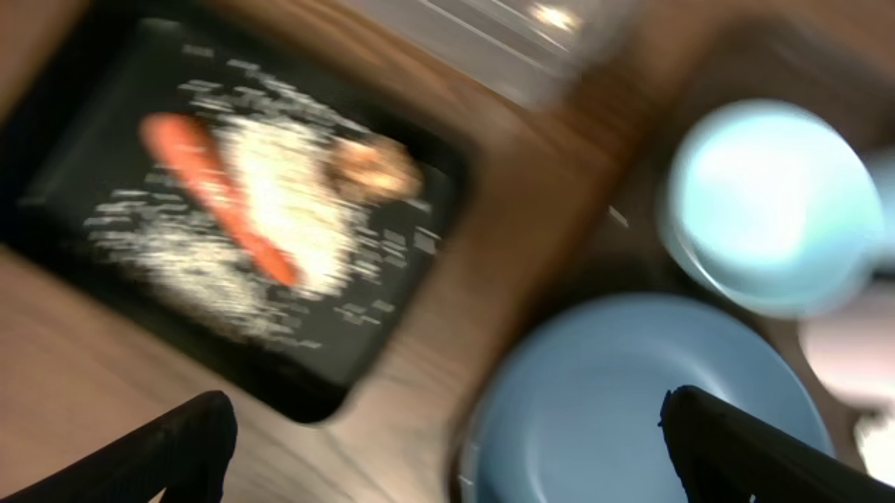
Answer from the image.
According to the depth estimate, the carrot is 11 in from the camera.
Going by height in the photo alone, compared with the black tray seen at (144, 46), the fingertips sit lower.
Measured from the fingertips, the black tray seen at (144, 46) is 14 in away.
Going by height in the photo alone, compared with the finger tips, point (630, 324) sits higher.
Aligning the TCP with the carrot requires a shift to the left.
